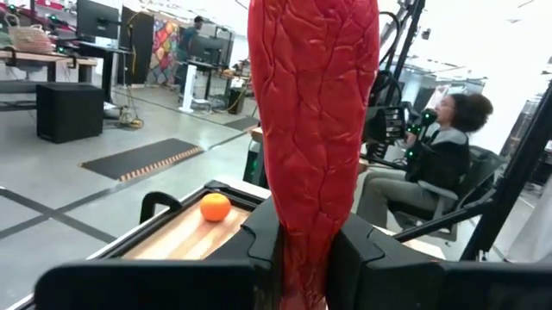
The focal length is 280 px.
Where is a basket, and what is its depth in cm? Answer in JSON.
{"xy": [29, 37], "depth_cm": 262.9}
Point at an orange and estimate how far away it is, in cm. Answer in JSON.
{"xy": [216, 206], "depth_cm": 70.4}
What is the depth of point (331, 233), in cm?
7.6
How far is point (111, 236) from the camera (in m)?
1.763
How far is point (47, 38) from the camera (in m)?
2.807
